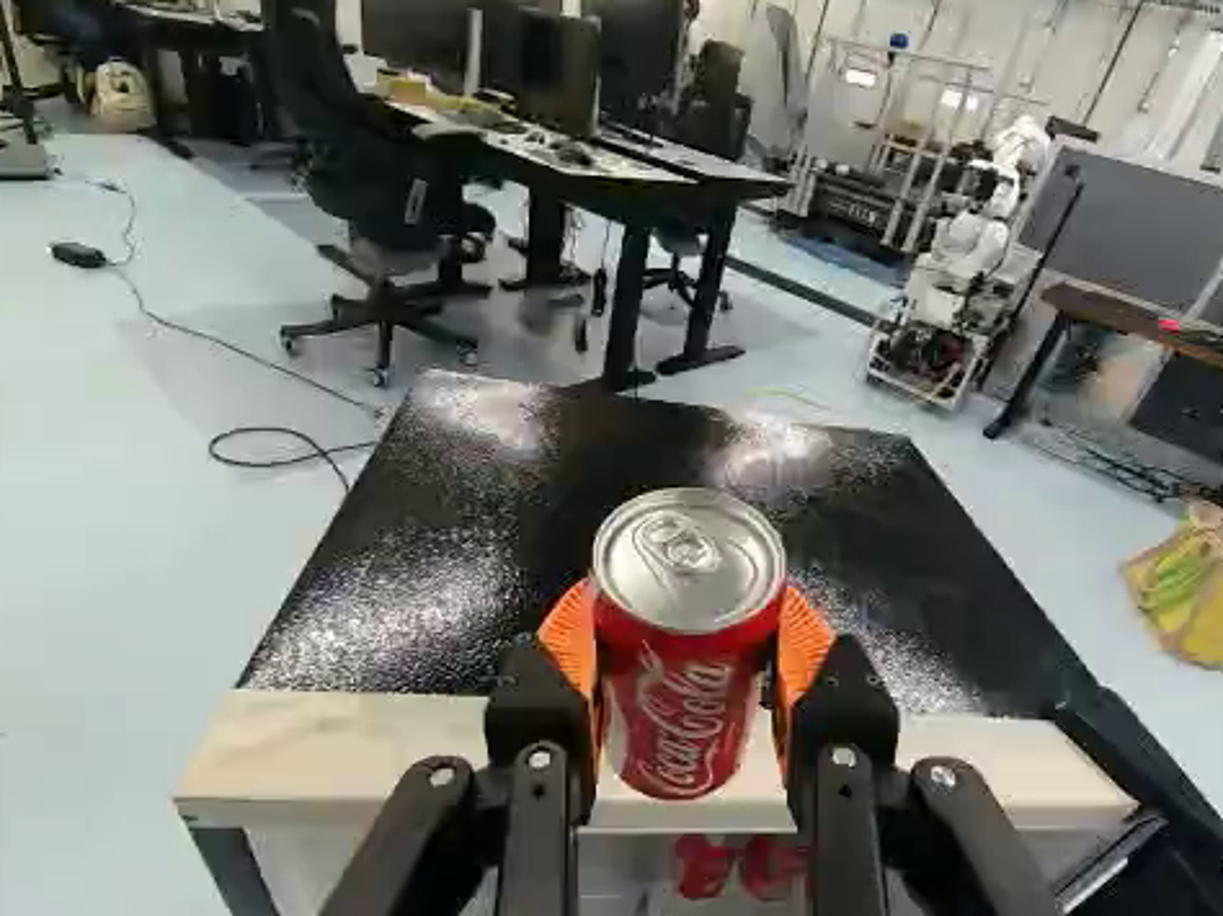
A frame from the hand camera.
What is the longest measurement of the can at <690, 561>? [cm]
roughly 8.3 cm

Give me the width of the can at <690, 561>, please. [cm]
roughly 3.7 cm

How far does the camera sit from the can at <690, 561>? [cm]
roughly 13.9 cm

